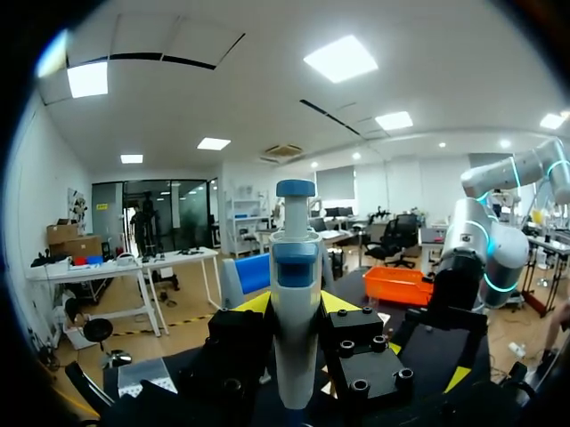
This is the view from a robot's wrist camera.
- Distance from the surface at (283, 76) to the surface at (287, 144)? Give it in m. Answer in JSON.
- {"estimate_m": 2.39}
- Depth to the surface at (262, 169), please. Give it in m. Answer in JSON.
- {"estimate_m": 5.61}
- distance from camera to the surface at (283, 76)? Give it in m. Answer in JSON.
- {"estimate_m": 1.68}
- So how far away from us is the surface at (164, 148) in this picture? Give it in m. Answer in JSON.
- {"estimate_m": 3.19}
